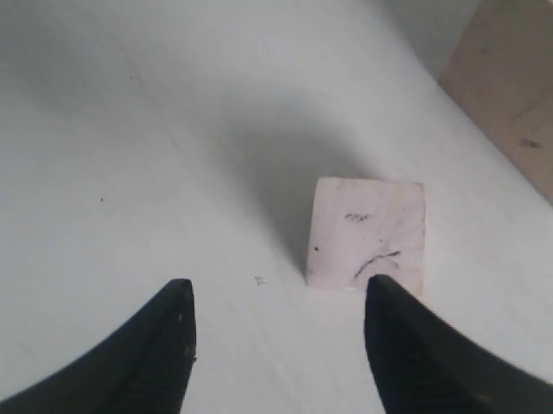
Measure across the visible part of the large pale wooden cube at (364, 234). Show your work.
Physical span ≈ 3.9 cm
Endpoints: (311, 230), (423, 240)
Span in pixels = √((423 - 311)² + (240 - 230)²) = 112 px
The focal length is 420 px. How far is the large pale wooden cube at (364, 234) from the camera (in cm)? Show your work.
Depth = focal length · physical span / span in pixels = 420 · 3.9 / 112 = 14.6 cm
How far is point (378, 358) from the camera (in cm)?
9.8
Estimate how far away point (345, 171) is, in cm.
20.1
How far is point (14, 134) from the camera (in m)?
0.232
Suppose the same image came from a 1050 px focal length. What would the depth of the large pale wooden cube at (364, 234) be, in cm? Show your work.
Depth = focal length · physical span / span in pixels = 1050 · 3.9 / 112 = 36.6 cm
